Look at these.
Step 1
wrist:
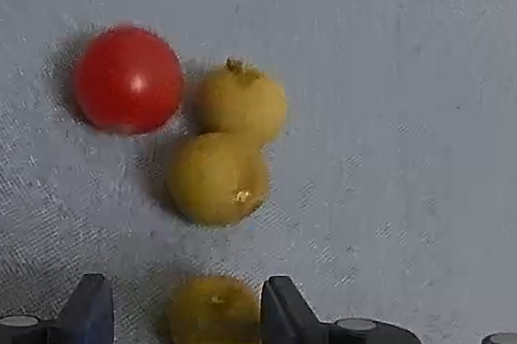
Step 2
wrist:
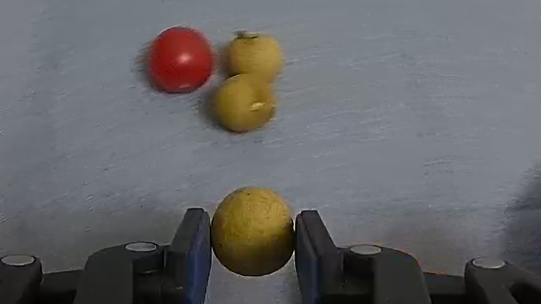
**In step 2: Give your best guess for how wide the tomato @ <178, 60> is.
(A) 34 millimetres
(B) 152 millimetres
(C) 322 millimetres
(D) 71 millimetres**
A

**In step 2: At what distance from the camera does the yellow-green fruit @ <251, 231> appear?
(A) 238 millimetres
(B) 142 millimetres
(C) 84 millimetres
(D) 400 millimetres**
B

